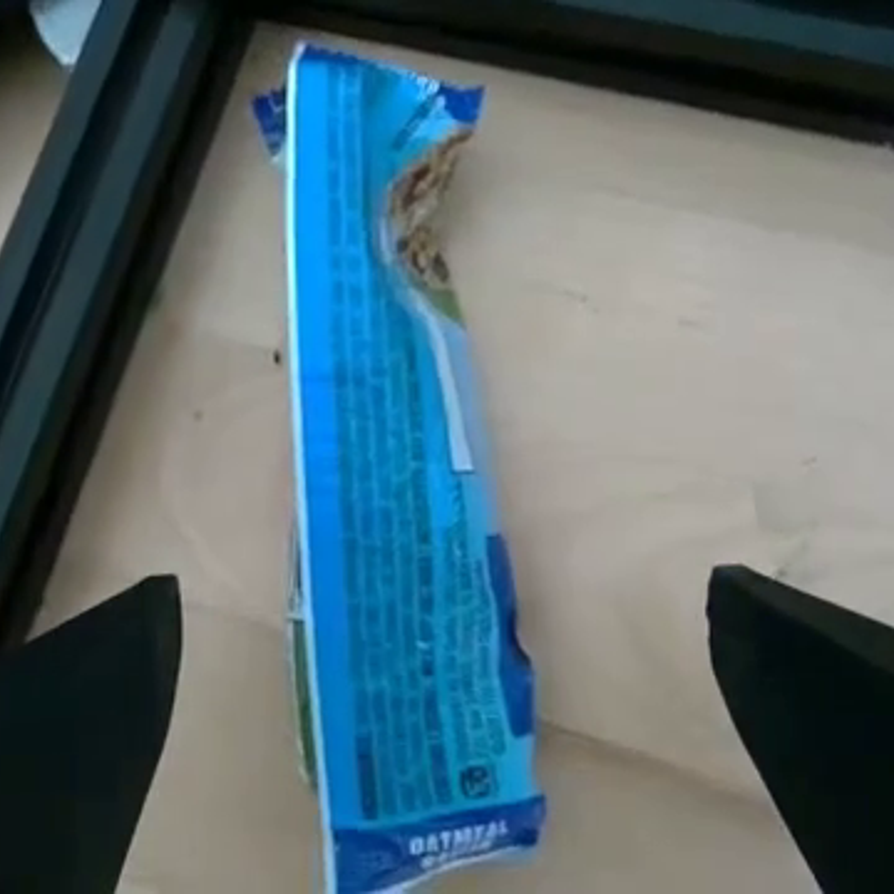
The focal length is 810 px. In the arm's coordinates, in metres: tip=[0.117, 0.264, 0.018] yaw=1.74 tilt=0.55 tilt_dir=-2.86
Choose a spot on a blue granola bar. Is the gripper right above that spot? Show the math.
Blue granola bar: pixel (396, 473)
Where the gripper would land: (437, 597)
Error right in the image ~ -0.005 m
Error up in the image ~ 0.018 m
Image right, in the arm's axes = (cos(yaw), sin(yaw)) = (cos(1.74), sin(1.74)) = (-0.168, 0.986)
Image up, in the arm's axes = (-sin(yaw), cos(yaw)) = (-0.986, -0.168)
Move = error right * image right + error up * image up = -0.005 * (-0.168, 0.986) + 0.018 * (-0.986, -0.168) = (-0.017, -0.008) m
Target = tip + move = (0.117, 0.264) + (-0.017, -0.008) = (0.100, 0.256) m
Distance to move = sqrt((-0.017)**2 + (-0.008)**2) = 0.019 m
Lined up (within 0.02 m)? 0.019 < 0.02, so yes
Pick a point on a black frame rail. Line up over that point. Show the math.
Black frame rail: pixel (6, 373)
Where the gripper would land: (437, 597)
Error right in the image ~ -0.073 m
Error up in the image ~ 0.039 m
Image right, in the arm's axes = (cos(yaw), sin(yaw)) = (cos(1.74), sin(1.74)) = (-0.168, 0.986)
Image up, in the arm's axes = (-sin(yaw), cos(yaw)) = (-0.986, -0.168)
Move = error right * image right + error up * image up = -0.073 * (-0.168, 0.986) + 0.039 * (-0.986, -0.168) = (-0.026, -0.079) m
Target = tip + move = (0.117, 0.264) + (-0.026, -0.079) = (0.091, 0.185) m
Distance to move = sqrt((-0.026)**2 + (-0.079)**2) = 0.083 m
Lined up already (within 0.02 m)? 0.083 >= 0.02, so no
